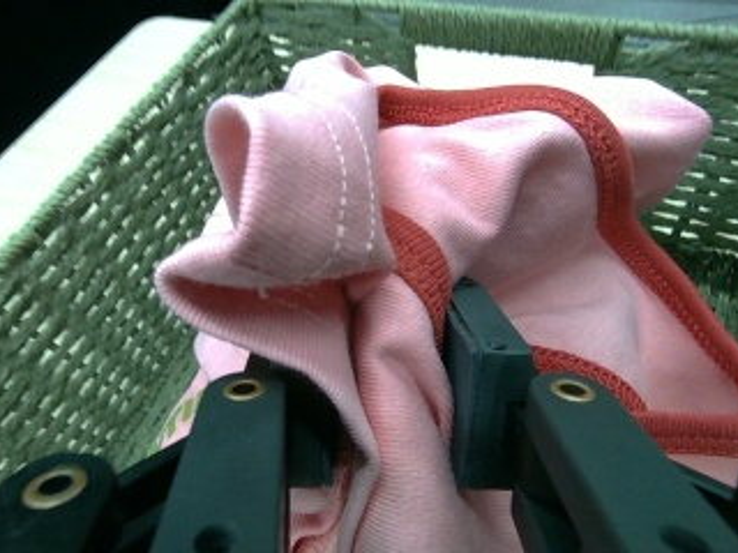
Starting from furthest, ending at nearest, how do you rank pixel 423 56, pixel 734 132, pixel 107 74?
1. pixel 107 74
2. pixel 423 56
3. pixel 734 132

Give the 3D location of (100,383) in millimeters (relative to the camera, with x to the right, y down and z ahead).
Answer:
(-125, 50, 223)

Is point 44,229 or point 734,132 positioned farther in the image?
point 734,132

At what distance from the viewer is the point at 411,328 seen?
3.13 inches

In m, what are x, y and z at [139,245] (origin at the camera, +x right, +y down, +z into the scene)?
(-0.106, -0.014, 0.224)

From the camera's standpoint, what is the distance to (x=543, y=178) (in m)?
0.10

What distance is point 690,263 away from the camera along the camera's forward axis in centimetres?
25.7

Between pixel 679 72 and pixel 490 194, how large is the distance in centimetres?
15.3

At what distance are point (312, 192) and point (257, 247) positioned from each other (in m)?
0.01

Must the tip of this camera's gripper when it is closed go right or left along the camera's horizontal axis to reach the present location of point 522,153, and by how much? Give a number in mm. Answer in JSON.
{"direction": "right", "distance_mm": 27}

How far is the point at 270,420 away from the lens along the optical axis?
64mm

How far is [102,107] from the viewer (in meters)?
0.42

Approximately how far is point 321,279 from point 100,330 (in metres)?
0.18

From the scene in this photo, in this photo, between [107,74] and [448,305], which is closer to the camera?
[448,305]

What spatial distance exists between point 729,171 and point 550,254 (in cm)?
16.0

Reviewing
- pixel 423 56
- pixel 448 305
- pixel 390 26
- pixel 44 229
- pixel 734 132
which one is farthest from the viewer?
pixel 423 56

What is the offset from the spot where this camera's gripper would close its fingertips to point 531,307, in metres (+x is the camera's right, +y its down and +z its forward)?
(0.035, 0.000, 0.000)

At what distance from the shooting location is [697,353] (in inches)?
4.56

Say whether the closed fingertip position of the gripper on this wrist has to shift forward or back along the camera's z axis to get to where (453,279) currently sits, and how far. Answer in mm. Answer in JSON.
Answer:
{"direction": "back", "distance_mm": 20}

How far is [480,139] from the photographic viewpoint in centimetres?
9.6

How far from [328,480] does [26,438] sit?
0.18 m

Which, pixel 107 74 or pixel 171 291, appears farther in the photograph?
pixel 107 74

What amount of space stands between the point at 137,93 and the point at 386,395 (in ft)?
1.43

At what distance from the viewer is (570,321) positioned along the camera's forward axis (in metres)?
0.11

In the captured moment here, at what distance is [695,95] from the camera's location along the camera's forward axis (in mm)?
200

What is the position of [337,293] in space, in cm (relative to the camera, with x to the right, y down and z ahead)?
(-0.5, 0.3, 8.2)

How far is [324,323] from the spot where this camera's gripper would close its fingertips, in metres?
0.04
